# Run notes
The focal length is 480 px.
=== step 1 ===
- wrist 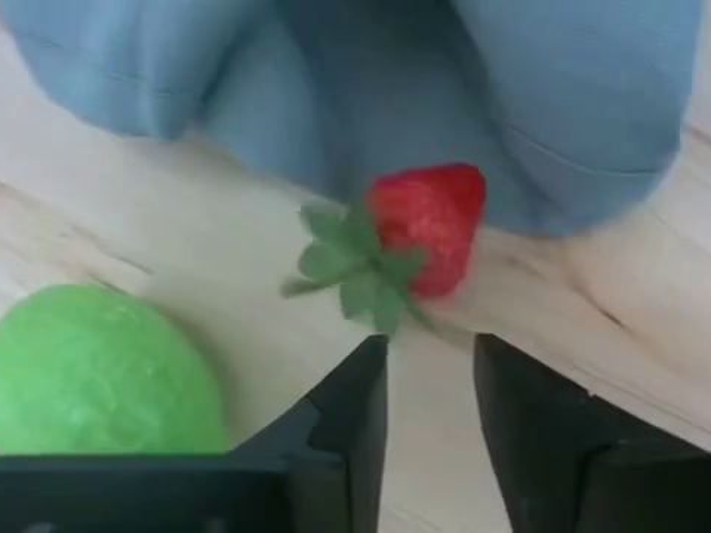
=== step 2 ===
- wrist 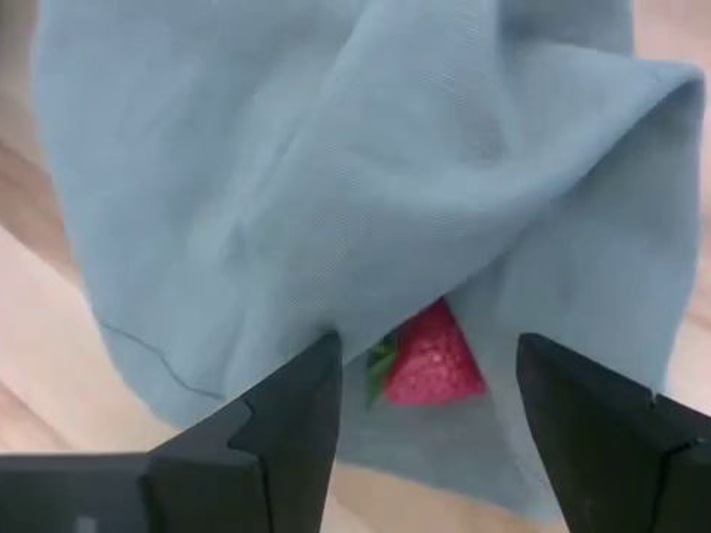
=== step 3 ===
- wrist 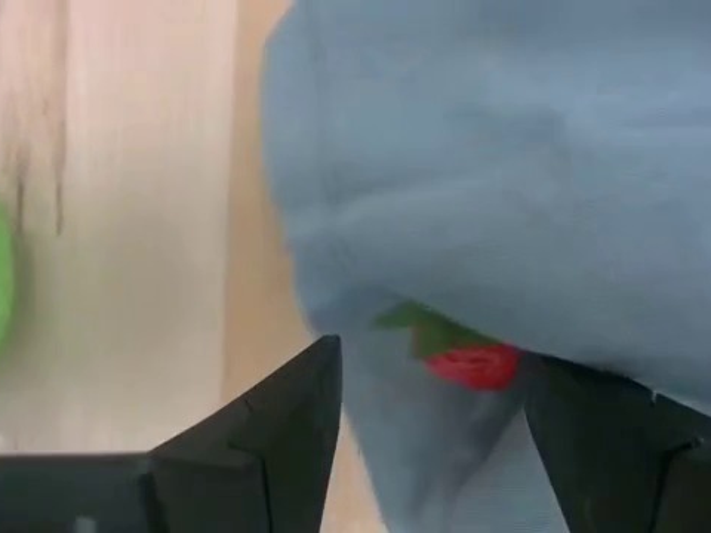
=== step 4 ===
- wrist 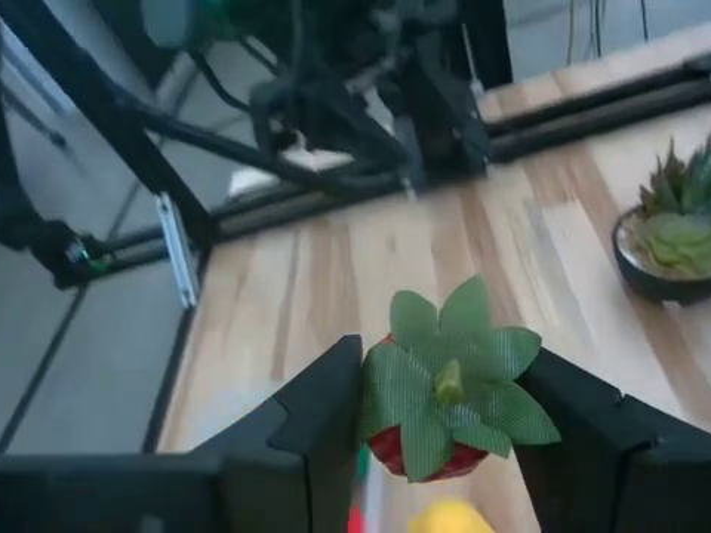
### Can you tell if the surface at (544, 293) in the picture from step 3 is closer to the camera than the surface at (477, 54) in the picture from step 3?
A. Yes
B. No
A

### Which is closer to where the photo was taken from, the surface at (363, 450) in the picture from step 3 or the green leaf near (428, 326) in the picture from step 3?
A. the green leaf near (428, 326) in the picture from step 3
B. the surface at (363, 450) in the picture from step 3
A

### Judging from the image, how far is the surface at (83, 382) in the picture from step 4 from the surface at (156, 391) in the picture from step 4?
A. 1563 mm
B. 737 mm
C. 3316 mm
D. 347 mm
A

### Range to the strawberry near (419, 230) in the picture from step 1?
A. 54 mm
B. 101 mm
B

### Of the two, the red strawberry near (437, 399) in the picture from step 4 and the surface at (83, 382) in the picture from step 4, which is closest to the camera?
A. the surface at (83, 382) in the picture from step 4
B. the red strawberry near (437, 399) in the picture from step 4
B

